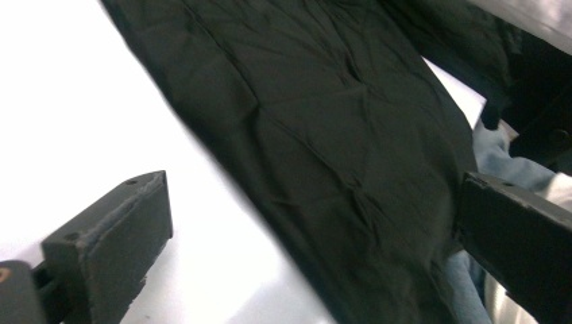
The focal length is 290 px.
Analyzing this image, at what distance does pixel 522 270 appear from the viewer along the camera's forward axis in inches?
2.73

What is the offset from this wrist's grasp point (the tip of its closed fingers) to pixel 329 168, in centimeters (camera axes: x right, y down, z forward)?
(1.1, -0.5, 2.8)

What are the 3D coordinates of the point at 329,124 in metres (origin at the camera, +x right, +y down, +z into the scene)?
(0.023, -0.020, 0.156)

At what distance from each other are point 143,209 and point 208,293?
47 mm

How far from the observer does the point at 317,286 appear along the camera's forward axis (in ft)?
0.379

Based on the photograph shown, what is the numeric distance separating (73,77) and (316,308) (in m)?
0.135

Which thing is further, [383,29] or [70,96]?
[383,29]

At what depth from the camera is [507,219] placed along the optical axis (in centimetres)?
7.3

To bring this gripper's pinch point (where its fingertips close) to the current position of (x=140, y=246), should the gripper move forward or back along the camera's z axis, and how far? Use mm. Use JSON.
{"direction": "back", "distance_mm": 45}

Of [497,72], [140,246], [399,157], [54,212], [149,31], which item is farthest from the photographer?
[497,72]

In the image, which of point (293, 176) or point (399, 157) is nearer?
point (293, 176)

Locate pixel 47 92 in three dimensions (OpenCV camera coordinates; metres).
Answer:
(-0.092, -0.027, 0.113)

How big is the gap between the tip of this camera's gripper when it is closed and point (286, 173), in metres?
0.018

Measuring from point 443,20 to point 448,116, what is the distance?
0.133 m

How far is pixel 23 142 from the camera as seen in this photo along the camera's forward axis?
10.2cm

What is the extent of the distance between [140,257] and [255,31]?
147mm

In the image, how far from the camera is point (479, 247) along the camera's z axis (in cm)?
8.1

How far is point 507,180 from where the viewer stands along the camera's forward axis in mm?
334

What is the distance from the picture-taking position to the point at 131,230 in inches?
2.52

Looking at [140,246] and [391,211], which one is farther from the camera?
[391,211]

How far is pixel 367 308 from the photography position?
117 mm

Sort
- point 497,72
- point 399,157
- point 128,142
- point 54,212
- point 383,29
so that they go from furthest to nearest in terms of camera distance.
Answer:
point 497,72 → point 383,29 → point 399,157 → point 128,142 → point 54,212

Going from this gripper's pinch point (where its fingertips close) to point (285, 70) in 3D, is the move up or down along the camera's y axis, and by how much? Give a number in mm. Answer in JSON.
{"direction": "up", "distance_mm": 60}

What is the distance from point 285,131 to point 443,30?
0.721ft

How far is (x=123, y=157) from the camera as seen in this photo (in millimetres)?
112

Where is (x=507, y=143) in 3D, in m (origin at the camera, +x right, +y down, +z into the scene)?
(0.285, -0.024, 0.373)

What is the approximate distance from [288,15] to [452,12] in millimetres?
215
